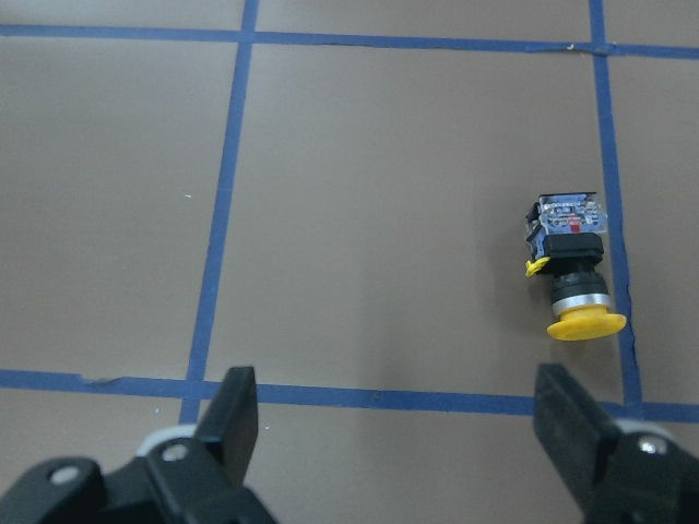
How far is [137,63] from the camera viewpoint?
0.347 m

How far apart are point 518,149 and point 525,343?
0.405ft

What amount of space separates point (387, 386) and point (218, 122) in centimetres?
19.9

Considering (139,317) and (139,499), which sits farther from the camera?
(139,317)

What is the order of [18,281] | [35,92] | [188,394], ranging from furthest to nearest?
[35,92], [18,281], [188,394]

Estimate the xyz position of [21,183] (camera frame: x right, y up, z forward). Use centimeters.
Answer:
(-21.3, 4.8, 32.1)

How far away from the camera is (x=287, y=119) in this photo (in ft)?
1.091

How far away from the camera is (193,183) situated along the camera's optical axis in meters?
0.319

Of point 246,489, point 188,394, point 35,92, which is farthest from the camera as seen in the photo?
point 35,92

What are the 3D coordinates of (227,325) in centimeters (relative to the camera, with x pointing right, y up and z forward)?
(-7.5, -3.7, 29.2)

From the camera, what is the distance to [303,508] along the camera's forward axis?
0.262 meters

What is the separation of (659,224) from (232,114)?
0.907 ft

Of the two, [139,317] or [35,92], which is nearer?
[139,317]

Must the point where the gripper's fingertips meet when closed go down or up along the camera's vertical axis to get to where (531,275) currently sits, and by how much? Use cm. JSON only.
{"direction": "up", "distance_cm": 3.0}

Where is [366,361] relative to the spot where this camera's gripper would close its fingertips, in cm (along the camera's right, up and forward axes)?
(-0.7, -1.8, 12.5)

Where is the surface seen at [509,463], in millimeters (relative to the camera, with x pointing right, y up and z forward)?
(79, -107, 268)

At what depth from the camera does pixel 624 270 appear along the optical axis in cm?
30.0

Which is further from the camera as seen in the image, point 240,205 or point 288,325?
point 240,205

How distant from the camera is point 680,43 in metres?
0.347

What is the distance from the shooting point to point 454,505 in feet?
0.858

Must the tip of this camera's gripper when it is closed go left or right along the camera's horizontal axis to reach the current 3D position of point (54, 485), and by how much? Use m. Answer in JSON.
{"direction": "left", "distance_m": 0.067}

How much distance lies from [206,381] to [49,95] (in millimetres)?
224

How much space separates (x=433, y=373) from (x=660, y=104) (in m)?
0.233

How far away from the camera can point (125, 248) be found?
307 millimetres

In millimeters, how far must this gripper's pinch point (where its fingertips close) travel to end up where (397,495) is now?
133

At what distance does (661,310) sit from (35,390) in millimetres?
356

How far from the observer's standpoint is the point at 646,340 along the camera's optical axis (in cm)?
28.7
